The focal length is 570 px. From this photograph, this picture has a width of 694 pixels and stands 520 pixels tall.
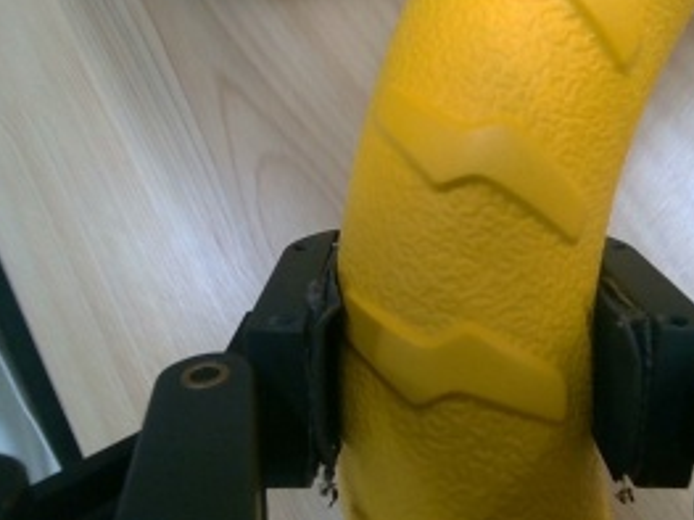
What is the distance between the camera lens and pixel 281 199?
0.166m

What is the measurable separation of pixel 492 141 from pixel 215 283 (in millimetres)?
125

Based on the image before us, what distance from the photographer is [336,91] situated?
6.38 inches

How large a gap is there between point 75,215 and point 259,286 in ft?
0.235

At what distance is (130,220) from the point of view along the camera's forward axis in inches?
7.31

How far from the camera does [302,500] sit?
0.529 ft

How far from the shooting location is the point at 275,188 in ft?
0.549

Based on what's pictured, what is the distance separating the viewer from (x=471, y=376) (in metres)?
0.067

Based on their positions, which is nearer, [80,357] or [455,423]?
[455,423]

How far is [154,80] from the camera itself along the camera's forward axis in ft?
0.609

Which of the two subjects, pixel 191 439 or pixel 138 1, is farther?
pixel 138 1

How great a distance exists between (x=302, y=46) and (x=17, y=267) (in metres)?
0.121

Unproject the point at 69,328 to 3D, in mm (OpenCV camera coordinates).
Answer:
(-88, 22, 192)

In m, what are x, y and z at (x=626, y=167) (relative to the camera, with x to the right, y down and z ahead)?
(0.068, -0.023, 0.133)

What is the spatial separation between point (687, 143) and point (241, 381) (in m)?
0.118

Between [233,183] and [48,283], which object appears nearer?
[233,183]

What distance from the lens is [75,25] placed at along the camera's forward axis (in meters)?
0.199

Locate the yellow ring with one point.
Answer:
[481, 191]
